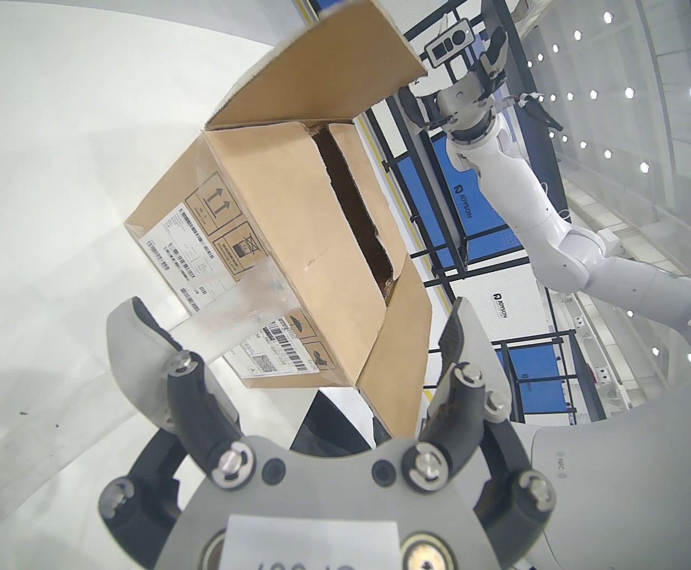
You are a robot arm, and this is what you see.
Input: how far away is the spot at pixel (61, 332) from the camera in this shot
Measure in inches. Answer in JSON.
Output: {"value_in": 7.8}
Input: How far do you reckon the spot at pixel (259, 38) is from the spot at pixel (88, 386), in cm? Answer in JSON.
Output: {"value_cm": 234.0}
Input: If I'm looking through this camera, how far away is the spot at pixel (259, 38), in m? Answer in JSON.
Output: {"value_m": 1.664}
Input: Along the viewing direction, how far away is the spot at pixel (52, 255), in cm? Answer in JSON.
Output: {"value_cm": 20.3}
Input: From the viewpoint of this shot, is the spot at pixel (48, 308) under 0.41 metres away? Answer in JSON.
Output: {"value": true}
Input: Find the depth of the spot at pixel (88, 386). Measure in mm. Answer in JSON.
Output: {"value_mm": 199}
